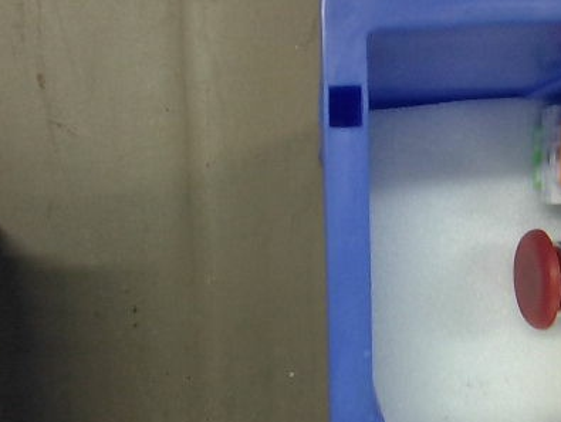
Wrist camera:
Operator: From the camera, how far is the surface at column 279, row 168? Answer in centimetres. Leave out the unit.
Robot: 30.1
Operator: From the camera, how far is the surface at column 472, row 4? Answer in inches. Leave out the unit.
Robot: 6.4
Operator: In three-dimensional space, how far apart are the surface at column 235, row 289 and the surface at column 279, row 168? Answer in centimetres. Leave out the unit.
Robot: 5.9
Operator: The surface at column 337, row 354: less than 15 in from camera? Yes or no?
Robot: Yes.
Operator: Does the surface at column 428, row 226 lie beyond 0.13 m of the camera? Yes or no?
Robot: Yes.
